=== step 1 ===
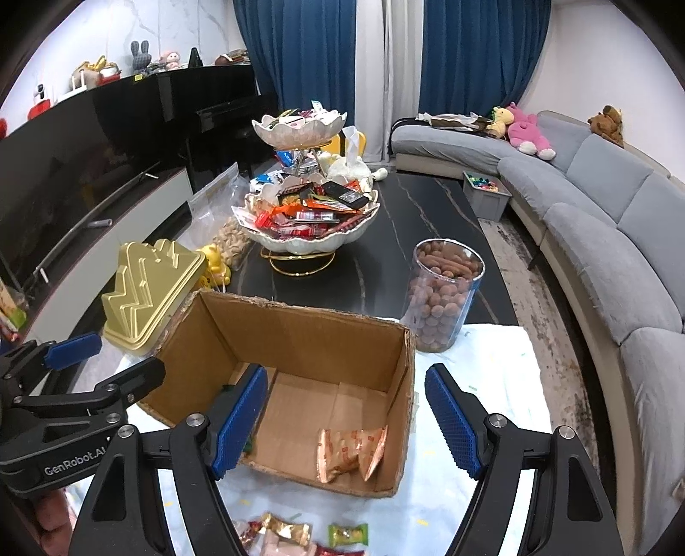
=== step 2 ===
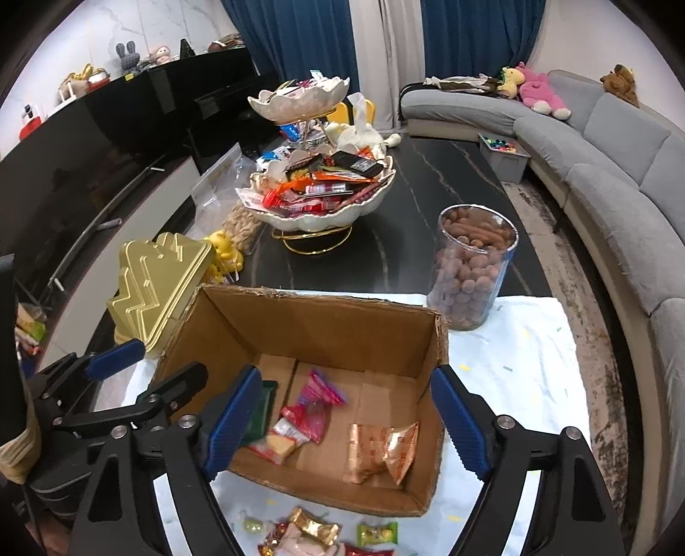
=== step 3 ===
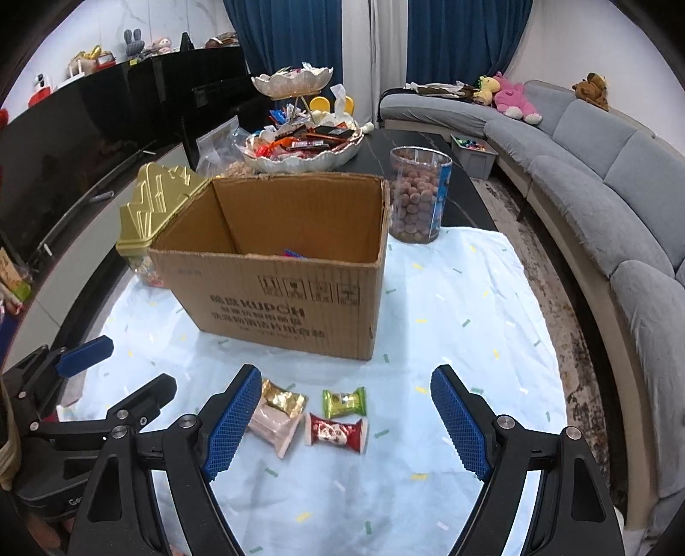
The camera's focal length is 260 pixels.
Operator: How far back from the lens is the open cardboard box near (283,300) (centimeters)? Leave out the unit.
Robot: 22.3
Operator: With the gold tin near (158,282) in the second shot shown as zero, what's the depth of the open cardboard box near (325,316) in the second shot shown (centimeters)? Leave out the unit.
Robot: -6.4
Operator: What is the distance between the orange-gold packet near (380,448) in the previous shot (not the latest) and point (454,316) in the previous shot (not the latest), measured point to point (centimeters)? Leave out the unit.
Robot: 19.2
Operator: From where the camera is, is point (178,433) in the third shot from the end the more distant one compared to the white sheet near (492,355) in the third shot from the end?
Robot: no
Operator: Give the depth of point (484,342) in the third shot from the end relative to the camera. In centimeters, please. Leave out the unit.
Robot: 38.3
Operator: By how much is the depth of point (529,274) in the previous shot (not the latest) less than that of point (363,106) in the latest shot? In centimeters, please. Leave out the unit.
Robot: 162.6
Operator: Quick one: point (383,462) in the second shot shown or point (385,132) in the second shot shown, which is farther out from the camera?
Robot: point (385,132) in the second shot shown
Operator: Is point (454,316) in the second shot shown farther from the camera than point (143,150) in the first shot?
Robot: no
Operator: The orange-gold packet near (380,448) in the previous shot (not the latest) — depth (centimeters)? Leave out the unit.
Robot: 22.2
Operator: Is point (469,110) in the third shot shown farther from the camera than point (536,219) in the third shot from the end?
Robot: yes
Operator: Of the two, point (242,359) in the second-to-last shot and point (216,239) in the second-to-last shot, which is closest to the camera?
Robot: point (242,359) in the second-to-last shot
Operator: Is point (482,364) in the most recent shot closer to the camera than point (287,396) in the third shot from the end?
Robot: yes
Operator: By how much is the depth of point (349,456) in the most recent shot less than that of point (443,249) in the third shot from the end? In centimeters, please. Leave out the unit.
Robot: 13.6
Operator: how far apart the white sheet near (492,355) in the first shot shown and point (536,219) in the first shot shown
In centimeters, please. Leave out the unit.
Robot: 109.2
